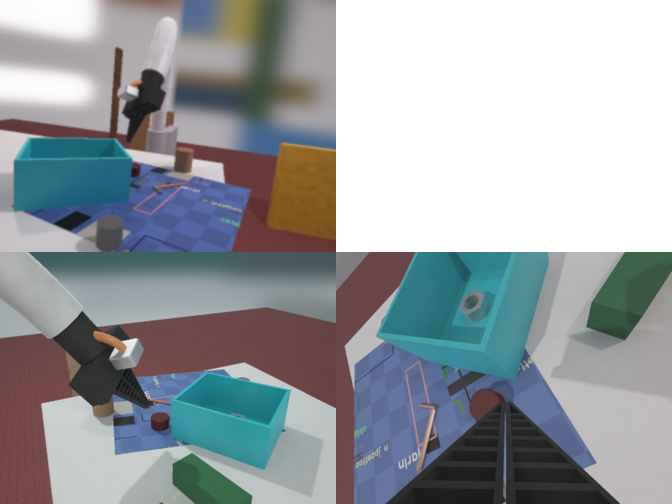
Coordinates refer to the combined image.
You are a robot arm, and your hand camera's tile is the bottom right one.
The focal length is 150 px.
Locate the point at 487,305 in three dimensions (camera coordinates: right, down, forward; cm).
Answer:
(-2.6, -11.1, 23.1)

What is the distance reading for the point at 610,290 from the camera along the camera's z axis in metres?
0.14

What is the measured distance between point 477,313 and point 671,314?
0.22 m

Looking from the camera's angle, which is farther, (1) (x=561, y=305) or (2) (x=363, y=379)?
(2) (x=363, y=379)

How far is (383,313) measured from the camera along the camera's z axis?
1.181ft

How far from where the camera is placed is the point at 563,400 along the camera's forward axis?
6.51 inches

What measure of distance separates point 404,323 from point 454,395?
0.12 metres

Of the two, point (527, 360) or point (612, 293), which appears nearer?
point (612, 293)

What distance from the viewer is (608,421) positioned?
0.15 meters

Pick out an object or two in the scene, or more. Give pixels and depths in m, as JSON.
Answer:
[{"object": "hex key", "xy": [427, 433], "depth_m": 0.211}, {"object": "nut", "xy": [478, 309], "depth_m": 0.219}, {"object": "cylinder", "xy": [484, 402], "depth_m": 0.172}, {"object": "block", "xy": [628, 292], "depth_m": 0.132}, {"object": "bin", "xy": [441, 317], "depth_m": 0.253}]

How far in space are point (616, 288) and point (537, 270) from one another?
0.09 metres

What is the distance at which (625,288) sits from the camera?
134 millimetres

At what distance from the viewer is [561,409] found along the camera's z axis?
163 millimetres

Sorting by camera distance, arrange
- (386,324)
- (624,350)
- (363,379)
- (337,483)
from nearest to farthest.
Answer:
(624,350) → (386,324) → (363,379) → (337,483)

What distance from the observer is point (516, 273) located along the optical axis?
13.9 cm

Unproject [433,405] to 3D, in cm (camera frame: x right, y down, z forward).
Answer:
(-10.4, 4.1, 22.3)

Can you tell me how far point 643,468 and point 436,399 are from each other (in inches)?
9.73

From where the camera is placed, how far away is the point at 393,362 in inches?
11.53
